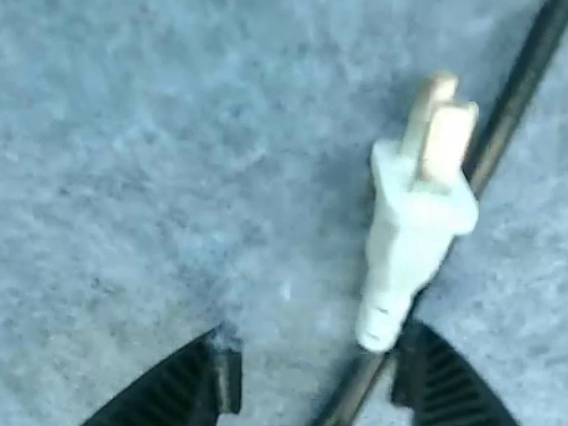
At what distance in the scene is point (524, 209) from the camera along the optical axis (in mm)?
110

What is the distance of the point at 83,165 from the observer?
0.111 m

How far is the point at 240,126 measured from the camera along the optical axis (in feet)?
0.347

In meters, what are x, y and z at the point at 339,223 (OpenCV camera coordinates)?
(0.011, 0.002, 0.113)

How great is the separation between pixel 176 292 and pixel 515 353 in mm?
77

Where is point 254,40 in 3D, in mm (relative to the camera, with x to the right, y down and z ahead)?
(-5, -30, 99)

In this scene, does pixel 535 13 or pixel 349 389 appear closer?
pixel 535 13

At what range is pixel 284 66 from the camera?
0.101m

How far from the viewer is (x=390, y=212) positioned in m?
0.100

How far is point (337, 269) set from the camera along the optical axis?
0.386 ft

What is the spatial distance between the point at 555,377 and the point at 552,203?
0.044 meters

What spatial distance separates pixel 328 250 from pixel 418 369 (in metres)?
0.029

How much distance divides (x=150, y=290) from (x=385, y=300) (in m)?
0.051

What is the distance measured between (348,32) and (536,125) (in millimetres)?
39

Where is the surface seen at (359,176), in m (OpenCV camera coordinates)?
(0.015, -0.007, 0.109)

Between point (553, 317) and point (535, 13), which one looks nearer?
point (535, 13)

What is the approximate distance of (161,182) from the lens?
11.1cm

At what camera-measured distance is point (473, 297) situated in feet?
0.390

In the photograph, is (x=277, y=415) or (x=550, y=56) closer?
(x=550, y=56)

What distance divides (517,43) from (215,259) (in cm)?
7.0

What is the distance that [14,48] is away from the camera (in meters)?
0.102
